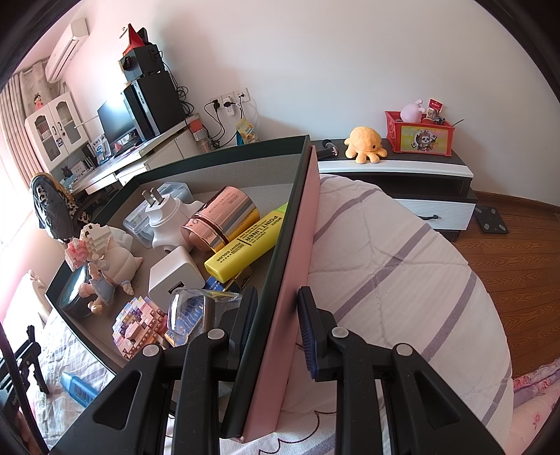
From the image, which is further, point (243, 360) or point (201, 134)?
point (201, 134)

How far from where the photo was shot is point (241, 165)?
0.240 meters

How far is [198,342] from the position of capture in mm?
65

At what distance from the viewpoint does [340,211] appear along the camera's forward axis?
188 mm

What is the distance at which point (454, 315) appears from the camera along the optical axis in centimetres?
9.3

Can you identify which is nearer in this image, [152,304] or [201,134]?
[152,304]

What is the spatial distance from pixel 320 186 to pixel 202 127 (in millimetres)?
1190

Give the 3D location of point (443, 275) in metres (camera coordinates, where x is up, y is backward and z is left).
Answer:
(-0.032, -0.116, -0.114)

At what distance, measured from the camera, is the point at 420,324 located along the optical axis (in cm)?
9.9

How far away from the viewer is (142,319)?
12.2cm

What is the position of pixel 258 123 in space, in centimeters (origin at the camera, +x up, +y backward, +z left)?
(61.1, -116.5, 12.3)

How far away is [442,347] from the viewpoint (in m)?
0.083

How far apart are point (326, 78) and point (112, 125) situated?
4.975ft

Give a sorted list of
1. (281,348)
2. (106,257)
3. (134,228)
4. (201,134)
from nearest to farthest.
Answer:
(281,348)
(106,257)
(134,228)
(201,134)

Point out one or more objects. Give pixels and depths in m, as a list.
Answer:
- rose-gold cylinder (224, 217): 0.157 m
- yellow highlighter (247, 242): 0.149 m
- red basket (418, 135): 0.781 m
- dark cabinet (403, 168): 0.771 m
- orange plush octopus (366, 144): 0.823 m

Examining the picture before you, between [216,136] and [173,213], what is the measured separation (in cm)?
125.6

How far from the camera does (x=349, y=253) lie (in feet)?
0.502

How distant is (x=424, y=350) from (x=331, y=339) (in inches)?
2.80
